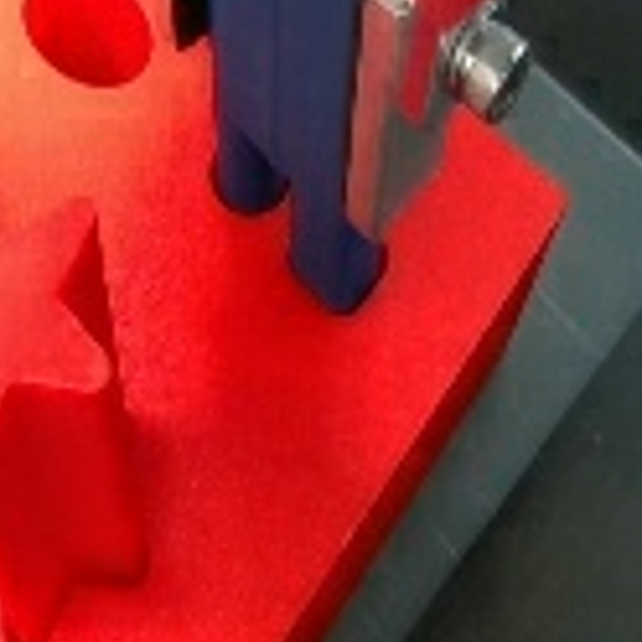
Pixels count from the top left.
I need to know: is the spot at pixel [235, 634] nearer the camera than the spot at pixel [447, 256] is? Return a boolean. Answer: True
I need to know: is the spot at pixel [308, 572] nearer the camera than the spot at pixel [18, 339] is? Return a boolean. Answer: False
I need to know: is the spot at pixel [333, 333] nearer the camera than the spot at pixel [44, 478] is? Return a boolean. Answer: False
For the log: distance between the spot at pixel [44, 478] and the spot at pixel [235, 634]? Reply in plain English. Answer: About 4.3 centimeters.
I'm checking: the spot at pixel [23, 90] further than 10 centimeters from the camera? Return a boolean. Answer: True
